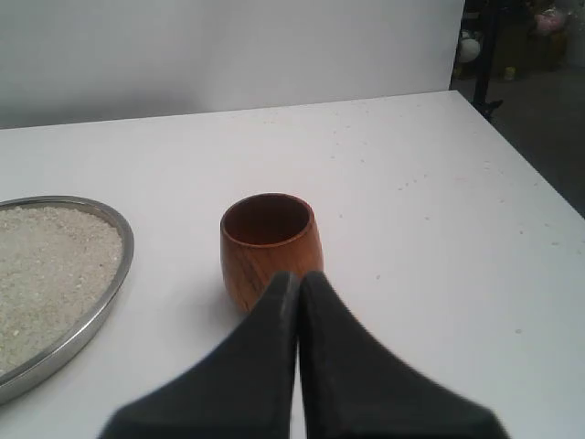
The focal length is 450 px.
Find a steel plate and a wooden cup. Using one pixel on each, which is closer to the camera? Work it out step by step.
Steel plate: at (114, 274), depth ~ 35.4 cm
Wooden cup: at (267, 247), depth ~ 29.1 cm
Depths: 29.1 < 35.4
Closer to the camera: wooden cup
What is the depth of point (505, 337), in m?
0.316
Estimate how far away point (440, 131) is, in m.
0.582
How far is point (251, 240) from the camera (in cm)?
35.6
